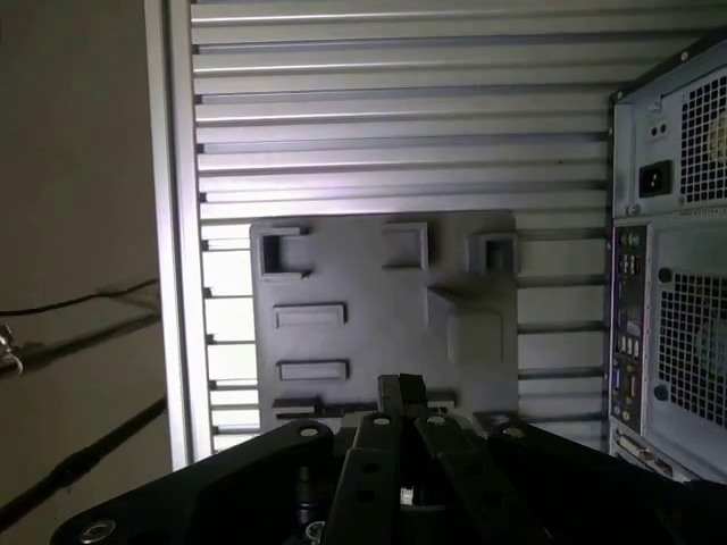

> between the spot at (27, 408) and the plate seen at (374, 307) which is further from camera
The spot at (27, 408)
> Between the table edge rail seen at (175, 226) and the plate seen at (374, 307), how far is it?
178 millimetres
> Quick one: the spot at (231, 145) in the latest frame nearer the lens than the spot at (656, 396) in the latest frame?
No
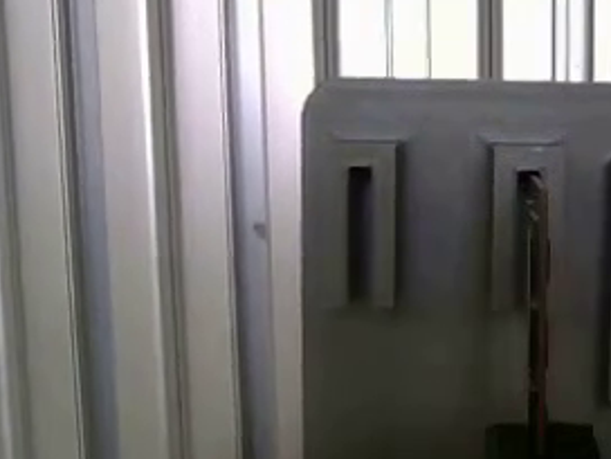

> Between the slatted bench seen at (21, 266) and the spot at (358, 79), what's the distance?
96 millimetres
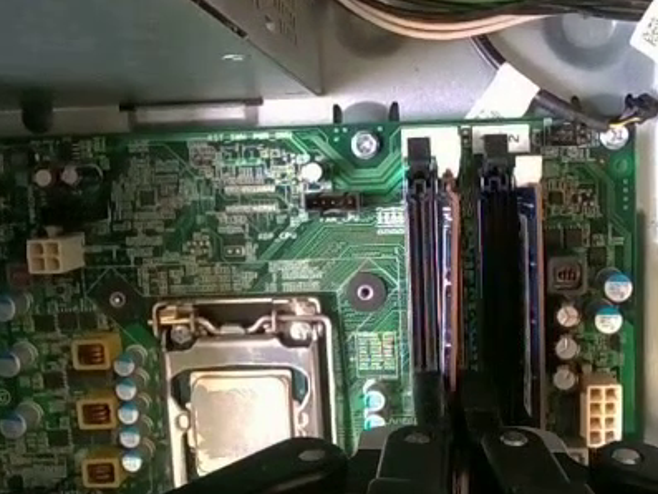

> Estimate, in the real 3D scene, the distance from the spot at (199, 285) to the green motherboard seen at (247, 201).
29 millimetres
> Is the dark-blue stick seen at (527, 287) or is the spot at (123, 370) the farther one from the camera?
The spot at (123, 370)
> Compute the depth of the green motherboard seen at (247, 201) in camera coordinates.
198 millimetres
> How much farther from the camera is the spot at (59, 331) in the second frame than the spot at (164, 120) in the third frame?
34 millimetres
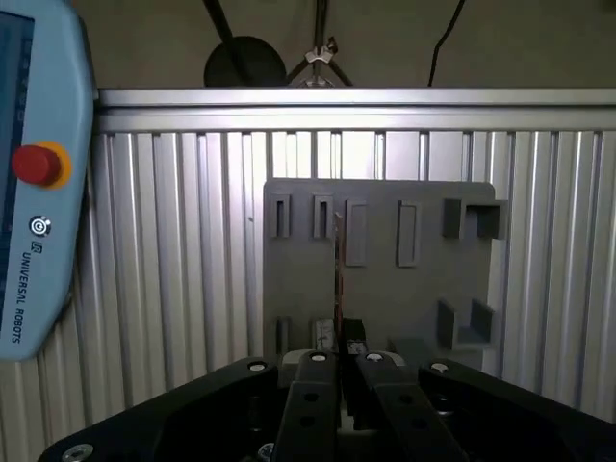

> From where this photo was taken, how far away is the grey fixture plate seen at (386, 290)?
344 millimetres
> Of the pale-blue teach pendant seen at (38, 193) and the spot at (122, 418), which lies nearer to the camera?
The spot at (122, 418)
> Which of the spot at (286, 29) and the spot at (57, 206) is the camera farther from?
The spot at (286, 29)
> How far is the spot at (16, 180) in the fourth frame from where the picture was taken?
297 millimetres
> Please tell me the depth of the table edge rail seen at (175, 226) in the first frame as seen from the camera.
372 millimetres
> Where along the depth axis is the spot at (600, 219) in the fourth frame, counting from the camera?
348 millimetres
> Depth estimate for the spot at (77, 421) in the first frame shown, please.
1180 millimetres
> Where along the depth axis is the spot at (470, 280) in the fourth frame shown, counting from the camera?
345 millimetres
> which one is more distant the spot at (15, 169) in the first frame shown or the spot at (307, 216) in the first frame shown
The spot at (15, 169) in the first frame shown
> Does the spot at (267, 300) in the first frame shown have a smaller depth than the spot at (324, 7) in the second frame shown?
No
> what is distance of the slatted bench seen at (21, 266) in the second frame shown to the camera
234 millimetres
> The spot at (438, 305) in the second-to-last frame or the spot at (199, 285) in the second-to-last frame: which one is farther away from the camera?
The spot at (199, 285) in the second-to-last frame
